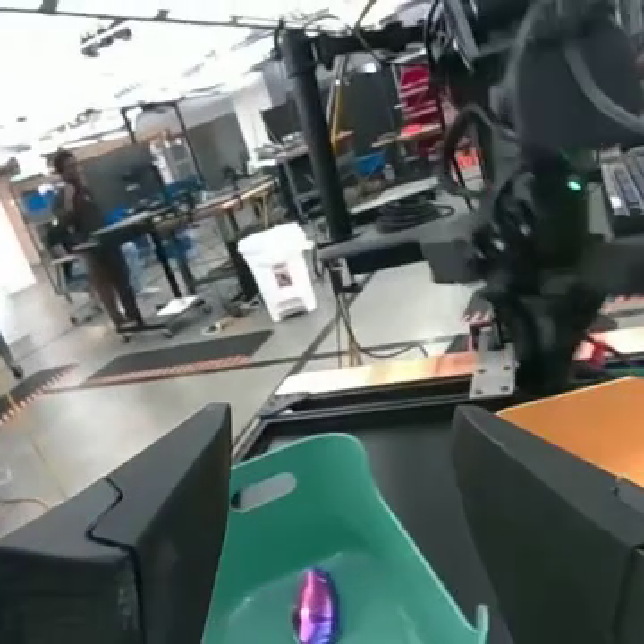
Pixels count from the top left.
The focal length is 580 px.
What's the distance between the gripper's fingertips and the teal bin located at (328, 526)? The gap is 44.1 centimetres.
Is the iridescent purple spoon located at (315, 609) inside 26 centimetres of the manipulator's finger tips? No.
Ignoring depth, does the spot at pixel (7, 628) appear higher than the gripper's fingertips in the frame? No.
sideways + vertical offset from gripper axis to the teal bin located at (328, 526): Go 2.2 centimetres to the right and 29.0 centimetres down.
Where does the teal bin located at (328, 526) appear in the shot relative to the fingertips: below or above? The teal bin located at (328, 526) appears below the fingertips in the shot.
